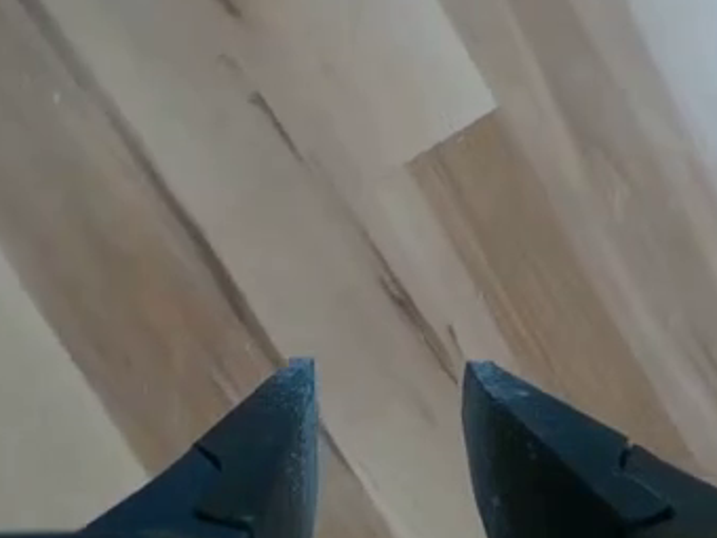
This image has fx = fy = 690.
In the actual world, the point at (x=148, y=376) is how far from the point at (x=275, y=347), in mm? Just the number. 33
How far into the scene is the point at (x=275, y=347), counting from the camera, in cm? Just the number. 17.9
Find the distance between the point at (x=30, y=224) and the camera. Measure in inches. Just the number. 6.5
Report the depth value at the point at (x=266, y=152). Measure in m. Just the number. 0.178
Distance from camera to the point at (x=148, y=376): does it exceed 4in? Yep
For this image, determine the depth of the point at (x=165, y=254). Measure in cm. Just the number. 17.2
